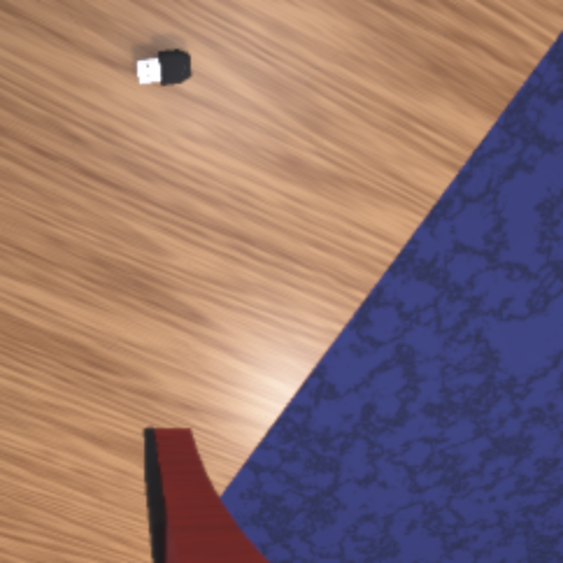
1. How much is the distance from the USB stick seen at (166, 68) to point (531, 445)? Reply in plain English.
Close to 156.2 cm.
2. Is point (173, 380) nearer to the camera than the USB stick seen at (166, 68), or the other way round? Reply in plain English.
The USB stick seen at (166, 68) sits closer.
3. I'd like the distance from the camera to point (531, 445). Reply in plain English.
About 168.6 cm from the camera.
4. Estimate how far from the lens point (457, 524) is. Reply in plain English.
That's 176.5 cm.
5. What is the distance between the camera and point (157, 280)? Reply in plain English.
Around 41.4 cm.
